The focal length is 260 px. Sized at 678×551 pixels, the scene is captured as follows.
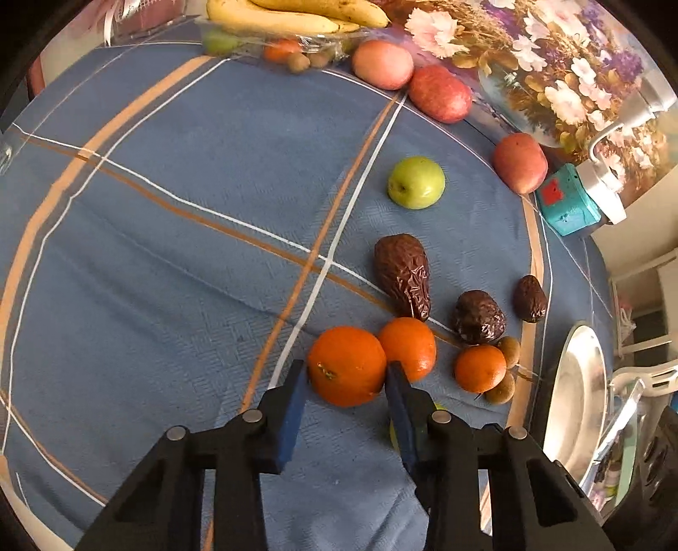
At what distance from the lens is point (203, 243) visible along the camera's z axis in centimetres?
13.2

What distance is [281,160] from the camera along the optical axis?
16.2 cm

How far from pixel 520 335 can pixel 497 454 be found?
182 millimetres

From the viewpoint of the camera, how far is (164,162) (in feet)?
0.435

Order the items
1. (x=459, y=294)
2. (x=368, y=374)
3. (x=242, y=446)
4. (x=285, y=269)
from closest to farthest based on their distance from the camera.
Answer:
(x=242, y=446)
(x=368, y=374)
(x=285, y=269)
(x=459, y=294)

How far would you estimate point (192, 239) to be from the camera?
130mm

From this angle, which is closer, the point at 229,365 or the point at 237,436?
the point at 237,436

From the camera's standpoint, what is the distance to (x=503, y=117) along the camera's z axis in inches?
9.74

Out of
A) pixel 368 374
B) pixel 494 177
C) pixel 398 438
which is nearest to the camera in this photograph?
pixel 398 438

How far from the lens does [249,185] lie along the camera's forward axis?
15.0cm

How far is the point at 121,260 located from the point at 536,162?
0.393 metres

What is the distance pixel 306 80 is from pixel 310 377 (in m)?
0.271

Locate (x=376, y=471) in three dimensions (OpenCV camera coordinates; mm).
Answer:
(20, 105, 131)

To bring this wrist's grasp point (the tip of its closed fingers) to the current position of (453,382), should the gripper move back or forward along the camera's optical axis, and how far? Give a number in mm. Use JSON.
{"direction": "forward", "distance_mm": 33}

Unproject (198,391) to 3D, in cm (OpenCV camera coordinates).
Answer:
(-7.5, 4.9, 11.3)

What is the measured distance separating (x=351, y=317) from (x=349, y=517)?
127 mm

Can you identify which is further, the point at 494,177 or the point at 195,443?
the point at 494,177

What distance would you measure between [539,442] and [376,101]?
36.4 cm

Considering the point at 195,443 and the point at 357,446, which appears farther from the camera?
the point at 357,446

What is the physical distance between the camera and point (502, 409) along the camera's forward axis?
17.4 cm

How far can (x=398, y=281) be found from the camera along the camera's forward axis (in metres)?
0.143

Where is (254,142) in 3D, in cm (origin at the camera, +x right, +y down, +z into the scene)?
(-6.5, -11.4, 15.9)

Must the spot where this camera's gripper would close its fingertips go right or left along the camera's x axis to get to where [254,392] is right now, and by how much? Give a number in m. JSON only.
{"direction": "left", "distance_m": 0.045}

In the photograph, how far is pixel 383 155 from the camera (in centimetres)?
19.1

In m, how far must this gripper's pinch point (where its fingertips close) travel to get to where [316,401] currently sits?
0.026

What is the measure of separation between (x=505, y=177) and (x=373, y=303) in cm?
24.8

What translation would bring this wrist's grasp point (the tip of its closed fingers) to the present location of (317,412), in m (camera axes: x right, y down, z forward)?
(-0.013, 0.027, 0.000)
